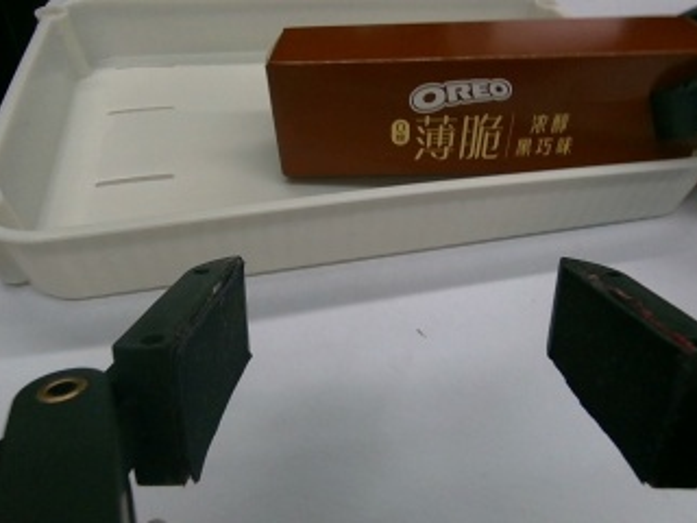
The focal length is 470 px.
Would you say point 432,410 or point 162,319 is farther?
point 432,410

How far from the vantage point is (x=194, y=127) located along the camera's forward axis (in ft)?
0.848

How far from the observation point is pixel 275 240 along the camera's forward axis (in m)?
0.180

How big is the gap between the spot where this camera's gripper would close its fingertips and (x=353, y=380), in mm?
63

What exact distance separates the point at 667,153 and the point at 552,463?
155 millimetres

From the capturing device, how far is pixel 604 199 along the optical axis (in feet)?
0.686

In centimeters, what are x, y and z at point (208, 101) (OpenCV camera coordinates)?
(-8.2, -9.4, 27.7)

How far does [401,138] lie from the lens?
207 millimetres

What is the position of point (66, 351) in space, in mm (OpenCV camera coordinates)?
(-98, 32, 166)

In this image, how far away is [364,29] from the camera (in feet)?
0.685

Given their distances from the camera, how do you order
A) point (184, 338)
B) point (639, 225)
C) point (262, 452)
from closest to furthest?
point (184, 338), point (262, 452), point (639, 225)

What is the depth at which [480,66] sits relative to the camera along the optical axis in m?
0.187

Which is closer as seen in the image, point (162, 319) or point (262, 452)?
point (162, 319)

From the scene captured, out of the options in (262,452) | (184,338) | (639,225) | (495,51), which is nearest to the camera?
(184,338)

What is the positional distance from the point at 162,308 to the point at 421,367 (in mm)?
114

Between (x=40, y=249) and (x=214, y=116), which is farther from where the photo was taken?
(x=214, y=116)

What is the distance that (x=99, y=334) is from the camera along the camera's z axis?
0.171m

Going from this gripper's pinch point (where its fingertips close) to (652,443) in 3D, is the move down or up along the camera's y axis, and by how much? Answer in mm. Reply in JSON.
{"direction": "down", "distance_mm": 21}

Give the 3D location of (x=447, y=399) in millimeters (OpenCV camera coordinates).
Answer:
(34, 48, 162)

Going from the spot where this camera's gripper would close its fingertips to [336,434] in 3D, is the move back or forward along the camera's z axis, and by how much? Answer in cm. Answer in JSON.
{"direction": "forward", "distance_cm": 3.9}

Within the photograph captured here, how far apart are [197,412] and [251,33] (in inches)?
11.49

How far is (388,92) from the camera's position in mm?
194

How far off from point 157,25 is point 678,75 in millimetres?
282

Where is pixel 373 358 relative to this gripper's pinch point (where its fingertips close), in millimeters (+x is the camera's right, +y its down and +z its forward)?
(-2, 28, 58)

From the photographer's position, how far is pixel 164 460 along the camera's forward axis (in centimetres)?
7.0
